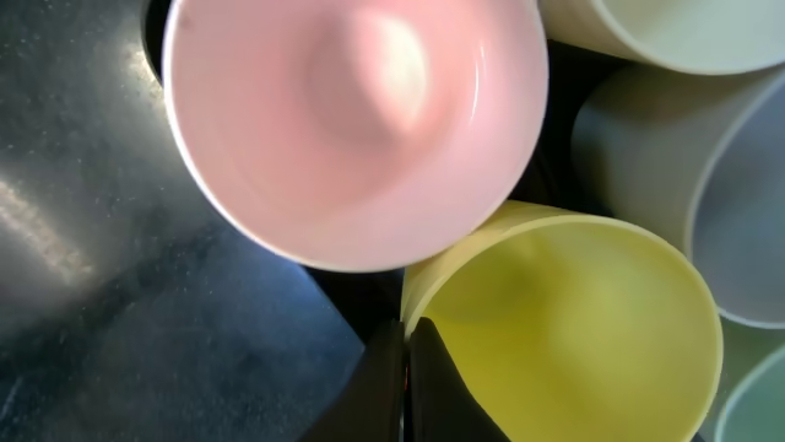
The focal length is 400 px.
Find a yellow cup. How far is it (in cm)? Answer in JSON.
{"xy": [628, 349], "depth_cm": 11.3}
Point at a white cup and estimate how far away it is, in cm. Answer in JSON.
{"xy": [713, 37], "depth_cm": 8.7}
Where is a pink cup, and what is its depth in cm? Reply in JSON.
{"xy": [356, 106], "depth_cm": 13.2}
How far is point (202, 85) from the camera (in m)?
0.081
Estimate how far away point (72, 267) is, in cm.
18.0
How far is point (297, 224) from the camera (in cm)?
9.2
